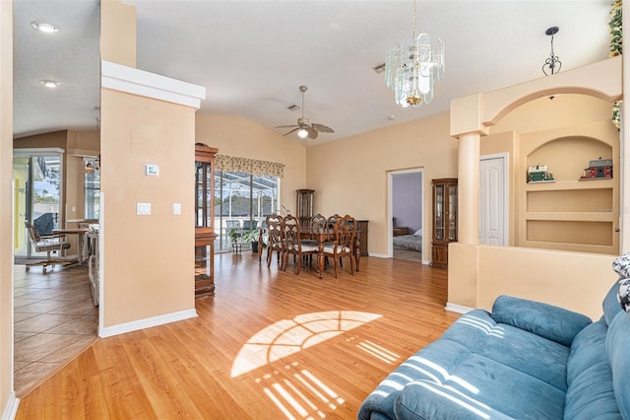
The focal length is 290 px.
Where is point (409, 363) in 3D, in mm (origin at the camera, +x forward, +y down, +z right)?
(1320, 709, 440)

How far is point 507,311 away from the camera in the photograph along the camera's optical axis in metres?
1.86

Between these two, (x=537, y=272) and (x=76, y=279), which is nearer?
(x=537, y=272)

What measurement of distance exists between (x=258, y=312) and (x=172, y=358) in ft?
3.59

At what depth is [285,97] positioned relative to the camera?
6.08 metres

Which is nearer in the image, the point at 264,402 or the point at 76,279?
the point at 264,402

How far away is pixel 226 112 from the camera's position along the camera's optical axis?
707 centimetres

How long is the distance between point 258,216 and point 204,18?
210 inches

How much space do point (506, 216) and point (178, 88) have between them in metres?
5.30

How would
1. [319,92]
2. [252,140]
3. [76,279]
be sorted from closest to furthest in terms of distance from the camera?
[76,279]
[319,92]
[252,140]

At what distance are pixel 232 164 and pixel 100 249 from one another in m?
4.97

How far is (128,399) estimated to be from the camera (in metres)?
1.70

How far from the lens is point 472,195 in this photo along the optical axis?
3.19 meters

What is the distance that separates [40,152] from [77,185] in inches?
39.8

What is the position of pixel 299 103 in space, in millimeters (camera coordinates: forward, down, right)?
(6355, -2380, -340)

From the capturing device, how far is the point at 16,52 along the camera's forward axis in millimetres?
3521

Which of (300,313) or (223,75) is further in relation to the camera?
(223,75)

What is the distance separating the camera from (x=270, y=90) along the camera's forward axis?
224 inches

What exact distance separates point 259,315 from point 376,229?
4.51 m

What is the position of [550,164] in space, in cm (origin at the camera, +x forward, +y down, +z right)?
(473, -76, 391)

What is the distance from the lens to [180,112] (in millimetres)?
2988

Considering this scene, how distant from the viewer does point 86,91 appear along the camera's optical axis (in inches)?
184

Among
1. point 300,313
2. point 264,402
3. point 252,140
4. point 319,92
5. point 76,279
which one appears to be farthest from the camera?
point 252,140
